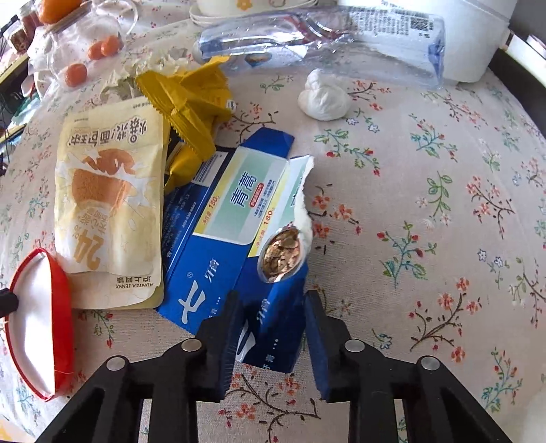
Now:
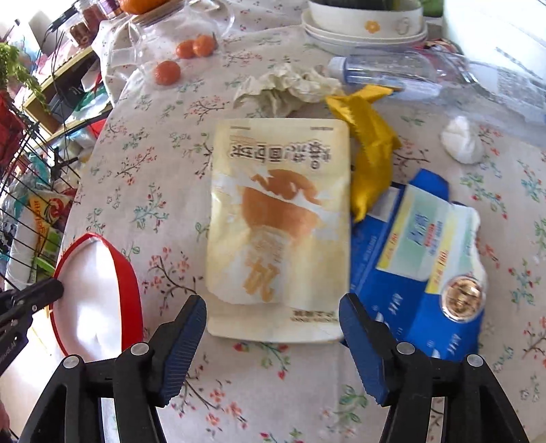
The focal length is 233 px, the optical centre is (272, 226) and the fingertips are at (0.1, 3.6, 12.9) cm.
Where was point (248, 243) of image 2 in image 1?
[75, 217]
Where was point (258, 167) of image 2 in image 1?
[90, 151]
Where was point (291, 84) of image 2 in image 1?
[142, 70]
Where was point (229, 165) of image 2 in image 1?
[66, 152]
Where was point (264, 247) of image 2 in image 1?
[89, 220]
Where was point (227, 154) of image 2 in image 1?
[66, 144]
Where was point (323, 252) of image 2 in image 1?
[135, 218]
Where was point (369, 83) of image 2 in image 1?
[216, 55]
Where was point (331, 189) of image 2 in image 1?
[145, 158]
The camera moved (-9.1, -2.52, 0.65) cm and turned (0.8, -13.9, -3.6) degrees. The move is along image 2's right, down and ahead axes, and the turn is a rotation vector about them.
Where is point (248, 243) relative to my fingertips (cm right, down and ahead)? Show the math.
Same point in image 1: (75, 217)
Lens distortion: too large to triangulate
Depth by eye: about 15.2 cm
Right of the camera = (x - centre x) * depth / focal length = (248 - 272) * 15.2 / 233 = -1.6 cm
Down from the camera = (y - centre y) * depth / focal length = (243 - 226) * 15.2 / 233 = 1.1 cm
Offset = (right, down, depth) - fingertips = (-1.6, 1.1, 15.2) - (0.1, 3.6, 12.9) = (-1.7, -2.5, 2.3) cm
Would the fingertips close on that exact spot? no
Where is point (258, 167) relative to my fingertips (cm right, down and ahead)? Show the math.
Same point in image 1: (90, 151)
Lens distortion: too large to triangulate
Depth by eye: about 16.0 cm
Right of the camera = (x - centre x) * depth / focal length = (258 - 272) * 16.0 / 233 = -1.0 cm
Down from the camera = (y - centre y) * depth / focal length = (167 - 226) * 16.0 / 233 = -4.1 cm
Offset = (right, down, depth) - fingertips = (-1.0, -4.1, 16.0) - (0.1, 3.6, 12.9) = (-1.1, -7.7, 3.1) cm
Would the fingertips close on that exact spot? no
